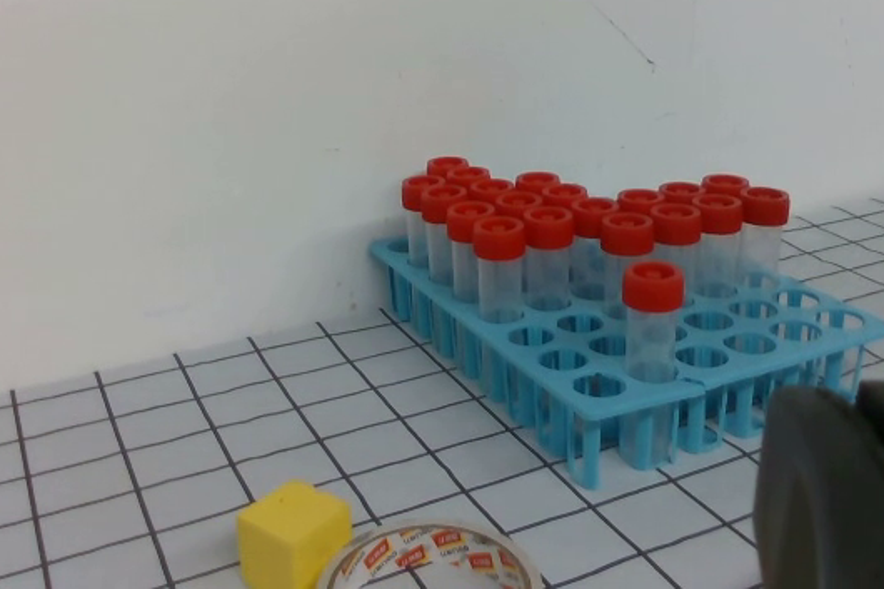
Operator: Measuring distance in pixels from the image's bottom edge, which of the test tube at column 549, row 226 or the tape roll at column 461, row 554 is closer?
Robot: the tape roll
Operator: Measuring in pixels up from the bottom edge of the photo, is the test tube at column 549, row 226 at a lesser height than the tape roll at column 461, row 554?
Robot: no
